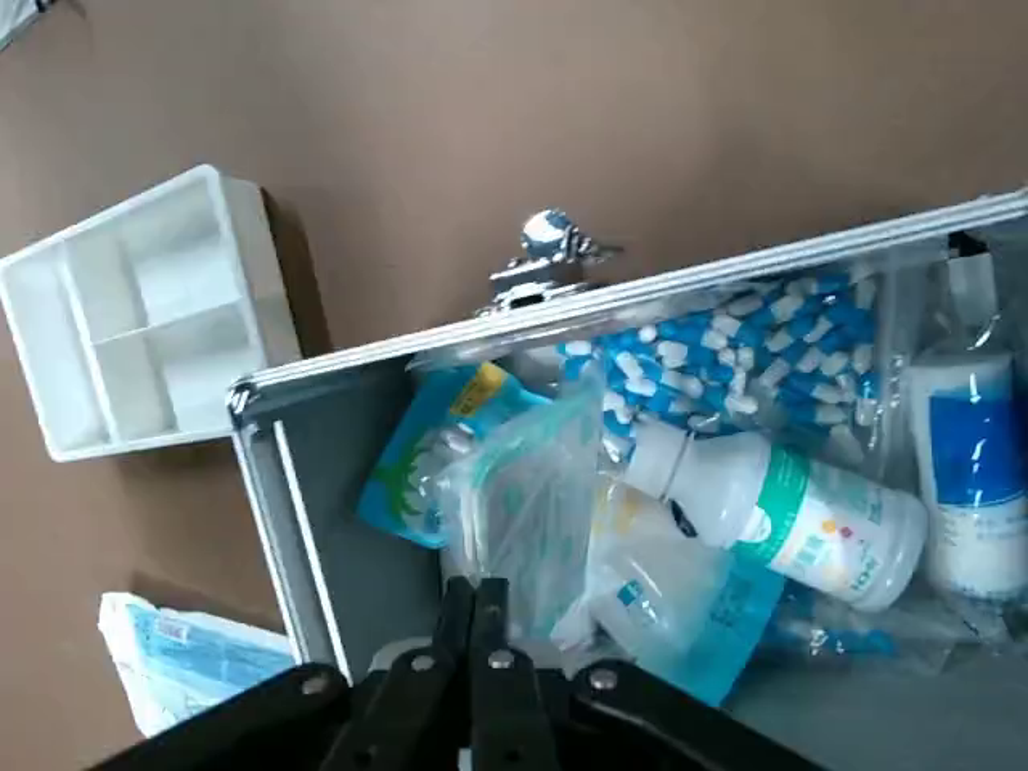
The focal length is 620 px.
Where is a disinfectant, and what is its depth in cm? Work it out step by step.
Location: (844, 534)
Endpoints: (752, 558), (795, 451)
Size in the image = √((795 − 752)² + (558 − 451)²) = 115 px
Physical size ≈ 4.2 cm
Depth = focal length × physical size ÷ size in the image = 620 × 4.2 ÷ 115 = 22.6 cm
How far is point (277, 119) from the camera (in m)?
0.340
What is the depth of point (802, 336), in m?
0.231
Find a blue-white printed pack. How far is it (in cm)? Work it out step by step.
Location: (461, 402)
Endpoints: (384, 529), (501, 369)
Size in the image = √((501 − 384)² + (529 − 369)²) = 198 px
Physical size ≈ 8.7 cm
Depth = focal length × physical size ÷ size in the image = 620 × 8.7 ÷ 198 = 27.2 cm
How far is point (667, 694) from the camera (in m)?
0.098
